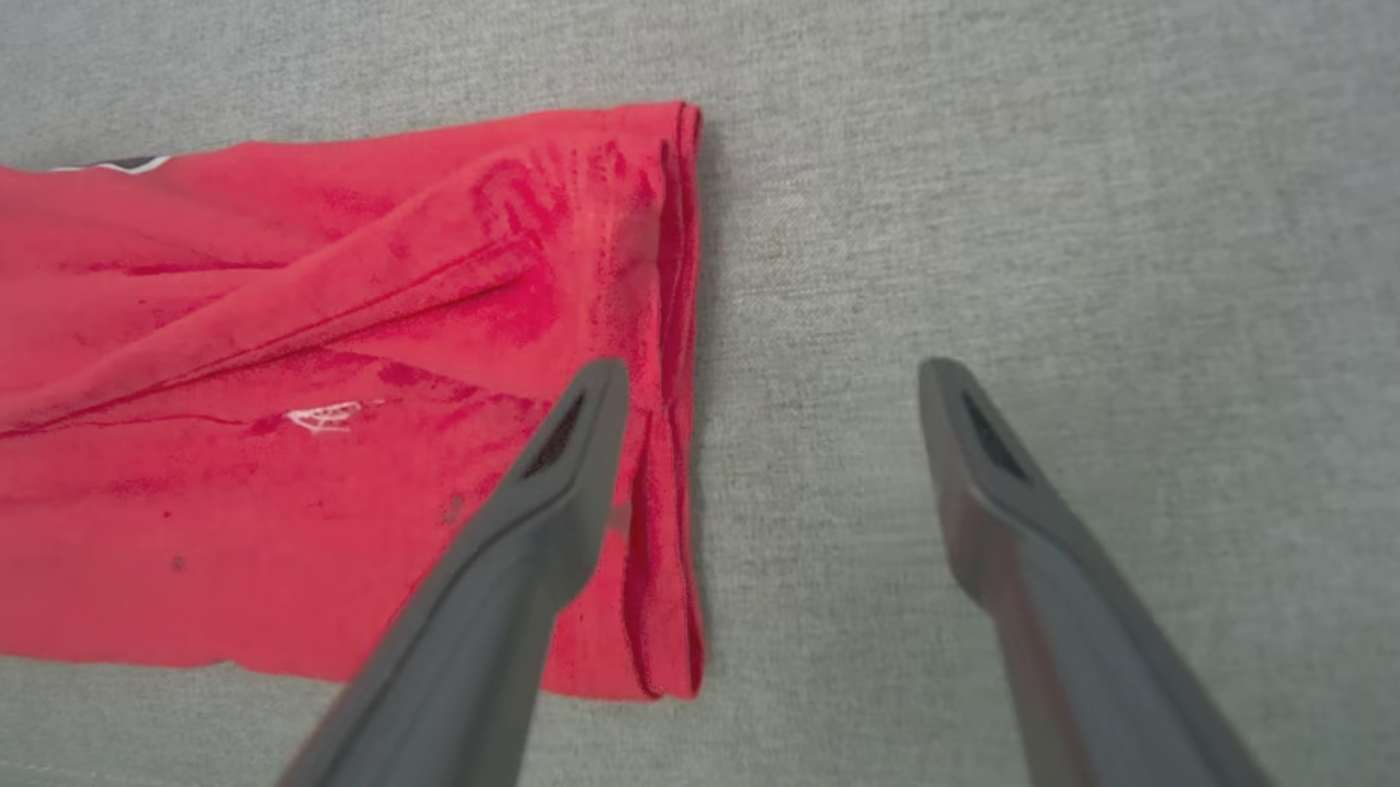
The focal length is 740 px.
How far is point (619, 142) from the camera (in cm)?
15.0
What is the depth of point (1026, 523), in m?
0.076
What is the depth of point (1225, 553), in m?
0.132
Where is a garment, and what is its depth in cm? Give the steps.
Position in the image: (186, 372)
Edge pixels: (251, 144), (251, 668)
Apparent size = 668 − 144 = 524 px
Actual size ≈ 12.4 cm
Distance from the camera = focal length × actual size ÷ apparent size = 740 × 12.4 ÷ 524 = 17.5 cm
